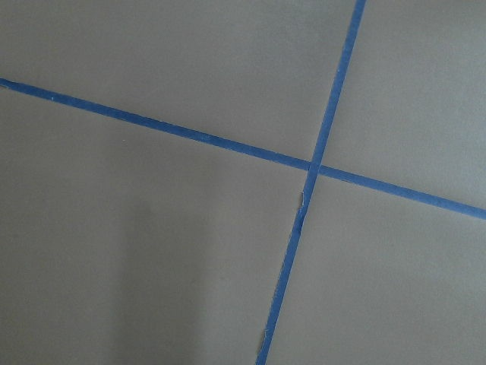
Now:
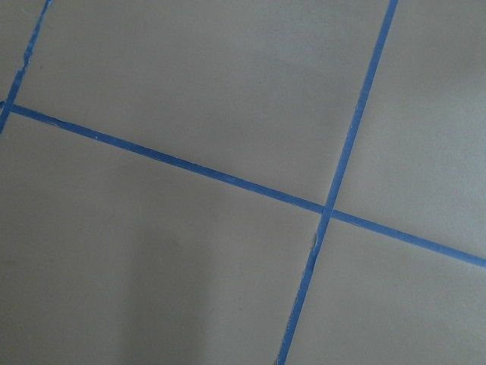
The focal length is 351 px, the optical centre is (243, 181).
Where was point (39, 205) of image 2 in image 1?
out of view
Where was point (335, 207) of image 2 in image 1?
[322, 163]
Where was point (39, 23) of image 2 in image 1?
out of view
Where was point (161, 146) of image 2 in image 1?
[125, 104]
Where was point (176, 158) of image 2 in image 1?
[142, 117]
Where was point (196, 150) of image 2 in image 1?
[164, 106]
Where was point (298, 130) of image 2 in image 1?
[278, 77]
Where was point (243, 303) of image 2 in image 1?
[225, 272]
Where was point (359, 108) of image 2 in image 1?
[347, 48]
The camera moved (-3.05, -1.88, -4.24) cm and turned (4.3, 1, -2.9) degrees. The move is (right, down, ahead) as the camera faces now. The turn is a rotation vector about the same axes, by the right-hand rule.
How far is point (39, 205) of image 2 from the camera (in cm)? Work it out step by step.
Same point in image 1: out of view, so can't triangulate
Estimated depth ≈ 41.1 cm
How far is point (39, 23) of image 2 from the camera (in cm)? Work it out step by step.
Same point in image 1: out of view, so can't triangulate
Estimated depth ≈ 42.7 cm
